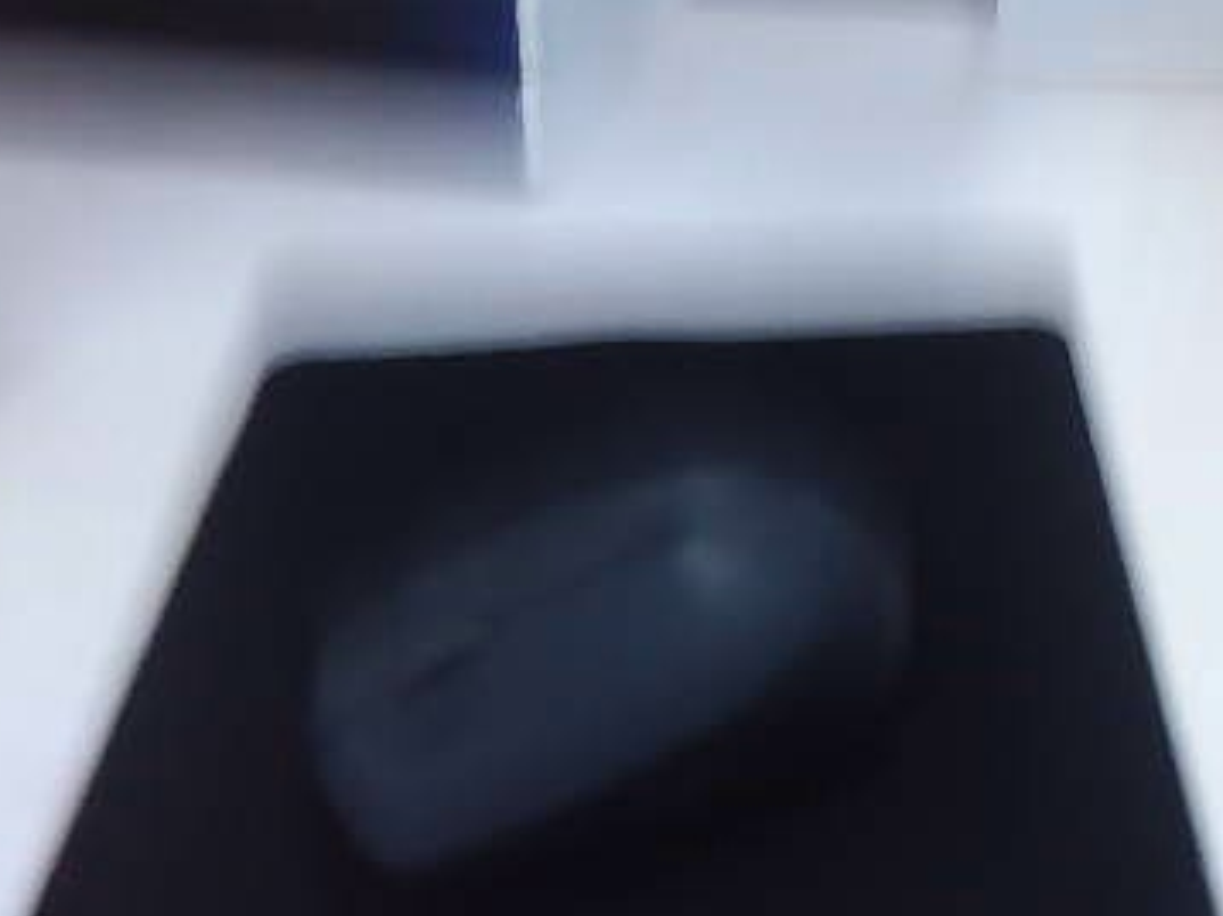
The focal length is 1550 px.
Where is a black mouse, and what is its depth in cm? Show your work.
Pixel: (650, 637)
Endpoints: (313, 710), (907, 561)
Apparent size = √((907 − 313)² + (710 − 561)²) = 612 px
Real size ≈ 9.6 cm
Depth = focal length × real size / apparent size = 1550 × 9.6 / 612 = 24.3 cm
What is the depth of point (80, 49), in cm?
42.6
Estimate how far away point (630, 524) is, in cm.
24.3
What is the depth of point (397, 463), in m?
0.308
